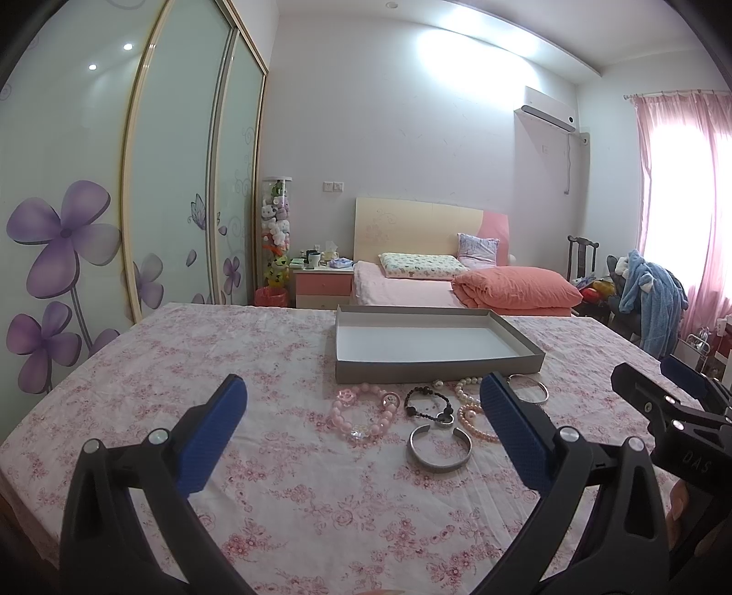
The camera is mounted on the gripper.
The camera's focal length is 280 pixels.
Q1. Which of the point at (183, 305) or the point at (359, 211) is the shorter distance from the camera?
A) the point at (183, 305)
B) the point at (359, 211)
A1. A)

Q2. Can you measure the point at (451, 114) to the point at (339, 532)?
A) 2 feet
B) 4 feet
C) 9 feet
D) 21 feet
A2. C)

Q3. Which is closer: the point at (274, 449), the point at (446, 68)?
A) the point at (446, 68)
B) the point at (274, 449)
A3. B)

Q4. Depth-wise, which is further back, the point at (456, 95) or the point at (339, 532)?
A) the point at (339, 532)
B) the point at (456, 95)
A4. B)

